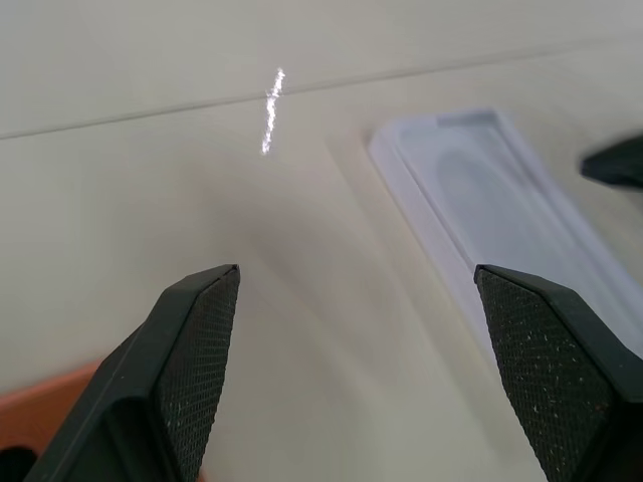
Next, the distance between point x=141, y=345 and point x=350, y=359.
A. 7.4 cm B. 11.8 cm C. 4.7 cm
B
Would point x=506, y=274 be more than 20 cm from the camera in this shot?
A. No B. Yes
A
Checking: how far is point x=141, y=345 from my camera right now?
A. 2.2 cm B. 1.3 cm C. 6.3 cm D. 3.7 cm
C
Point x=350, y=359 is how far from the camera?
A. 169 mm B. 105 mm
A
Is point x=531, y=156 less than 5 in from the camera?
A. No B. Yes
A
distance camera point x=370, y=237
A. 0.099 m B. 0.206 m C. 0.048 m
B
